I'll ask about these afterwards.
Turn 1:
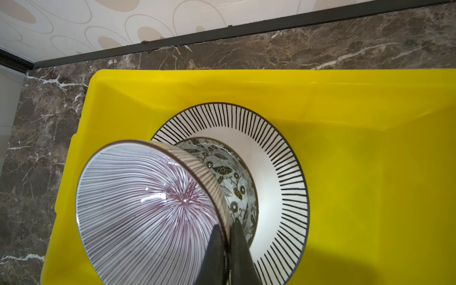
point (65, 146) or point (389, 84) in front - point (389, 84)
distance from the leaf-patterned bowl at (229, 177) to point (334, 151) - 13.1 cm
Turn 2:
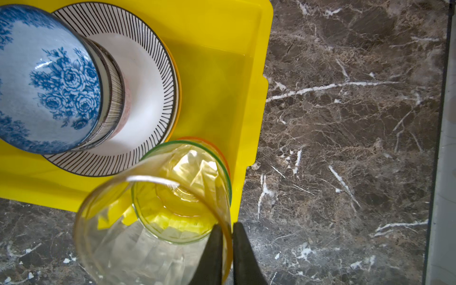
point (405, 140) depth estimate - 26.8 cm
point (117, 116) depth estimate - 17.3 cm
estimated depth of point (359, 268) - 27.2 cm
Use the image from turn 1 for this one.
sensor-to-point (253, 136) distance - 18.6 cm
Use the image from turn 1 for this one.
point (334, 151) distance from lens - 19.5 cm
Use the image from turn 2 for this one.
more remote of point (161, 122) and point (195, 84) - point (195, 84)
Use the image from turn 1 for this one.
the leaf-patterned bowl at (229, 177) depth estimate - 18.6 cm
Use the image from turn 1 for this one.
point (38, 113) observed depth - 38.7 cm
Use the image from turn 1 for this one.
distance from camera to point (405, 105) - 12.9 cm
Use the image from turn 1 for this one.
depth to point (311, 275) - 18.4 cm
